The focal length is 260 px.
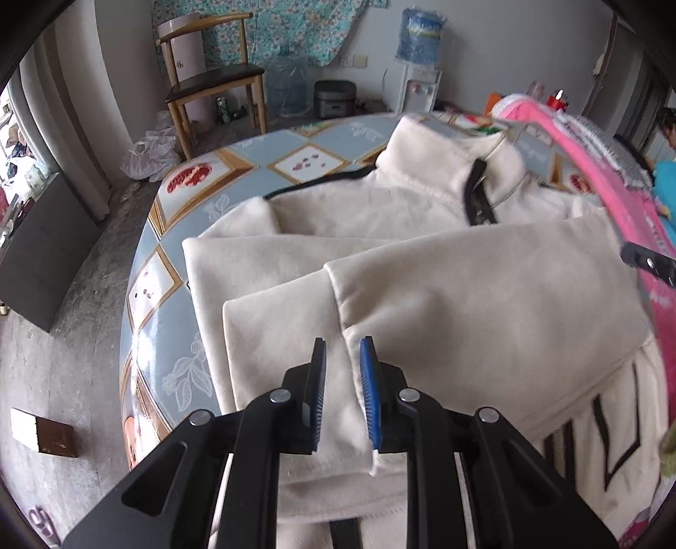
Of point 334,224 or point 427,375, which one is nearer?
point 427,375

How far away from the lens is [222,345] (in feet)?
0.46

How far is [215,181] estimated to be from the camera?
246 mm

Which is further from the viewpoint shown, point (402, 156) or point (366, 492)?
point (402, 156)

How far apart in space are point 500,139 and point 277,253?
0.929 feet

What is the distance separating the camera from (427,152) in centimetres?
20.7

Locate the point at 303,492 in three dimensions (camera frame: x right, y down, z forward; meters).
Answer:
(-0.017, 0.104, 0.098)

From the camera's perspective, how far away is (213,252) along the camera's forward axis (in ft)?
0.56

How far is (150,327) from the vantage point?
16.4cm

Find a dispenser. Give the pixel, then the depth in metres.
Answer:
(415, 79), 1.137 metres

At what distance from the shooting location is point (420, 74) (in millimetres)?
1108

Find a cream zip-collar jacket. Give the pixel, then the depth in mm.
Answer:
(444, 296), 162 mm

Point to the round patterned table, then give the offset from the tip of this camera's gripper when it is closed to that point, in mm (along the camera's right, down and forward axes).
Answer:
[170, 269], offset (-144, -47, 58)

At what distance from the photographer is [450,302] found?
16.1 centimetres

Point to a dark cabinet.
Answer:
(37, 254)

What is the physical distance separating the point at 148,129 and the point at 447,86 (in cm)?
191.7

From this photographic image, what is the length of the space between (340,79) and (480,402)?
1.79 m

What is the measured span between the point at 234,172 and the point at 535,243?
12.68 inches

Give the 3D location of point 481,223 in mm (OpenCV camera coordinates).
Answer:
(137, -58, 215)

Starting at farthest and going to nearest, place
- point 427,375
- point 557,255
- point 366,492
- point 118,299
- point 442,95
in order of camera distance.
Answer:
point 442,95 → point 118,299 → point 557,255 → point 427,375 → point 366,492

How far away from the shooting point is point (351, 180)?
23.1 centimetres

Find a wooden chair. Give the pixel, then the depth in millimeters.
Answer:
(212,89), 691 millimeters
